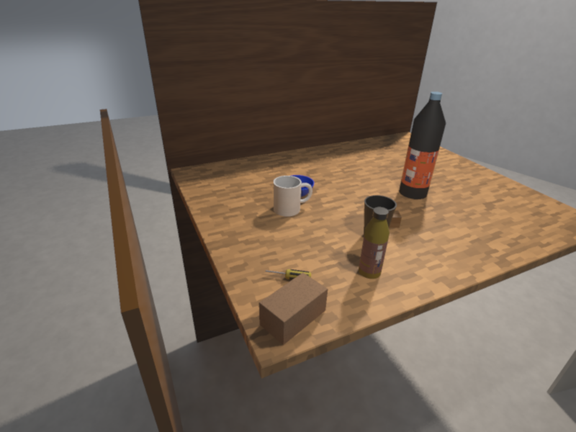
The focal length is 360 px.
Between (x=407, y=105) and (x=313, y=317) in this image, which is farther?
(x=407, y=105)

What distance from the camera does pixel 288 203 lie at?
994 mm

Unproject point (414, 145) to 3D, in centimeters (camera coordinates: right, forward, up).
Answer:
(36.6, 104.4, 20.6)

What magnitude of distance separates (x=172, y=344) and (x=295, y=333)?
1.284 m

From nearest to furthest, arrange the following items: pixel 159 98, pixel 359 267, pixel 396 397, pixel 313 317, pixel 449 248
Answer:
1. pixel 313 317
2. pixel 359 267
3. pixel 449 248
4. pixel 159 98
5. pixel 396 397

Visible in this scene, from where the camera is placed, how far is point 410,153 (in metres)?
1.067

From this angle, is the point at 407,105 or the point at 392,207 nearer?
the point at 392,207

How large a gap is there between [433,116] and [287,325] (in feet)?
2.337

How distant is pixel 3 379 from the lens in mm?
1565

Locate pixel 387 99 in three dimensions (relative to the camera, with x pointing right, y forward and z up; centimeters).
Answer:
(42.0, 151.4, 49.2)

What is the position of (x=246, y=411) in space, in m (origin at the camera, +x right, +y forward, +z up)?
(-0.169, 1.472, -0.799)

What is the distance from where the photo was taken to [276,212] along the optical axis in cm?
102.7

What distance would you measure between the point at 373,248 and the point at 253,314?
0.928ft

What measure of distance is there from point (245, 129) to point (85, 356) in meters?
1.298

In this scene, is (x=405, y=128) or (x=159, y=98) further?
(x=405, y=128)

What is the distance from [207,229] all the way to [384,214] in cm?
46.9

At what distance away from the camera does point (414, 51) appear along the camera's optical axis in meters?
1.454

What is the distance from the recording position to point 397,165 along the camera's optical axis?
1.329m

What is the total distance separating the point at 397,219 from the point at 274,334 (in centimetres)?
48.8

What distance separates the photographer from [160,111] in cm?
115.3

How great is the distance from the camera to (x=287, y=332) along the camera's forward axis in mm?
639

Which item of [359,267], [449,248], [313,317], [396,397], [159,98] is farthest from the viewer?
[396,397]

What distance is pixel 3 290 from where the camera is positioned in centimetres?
201.7
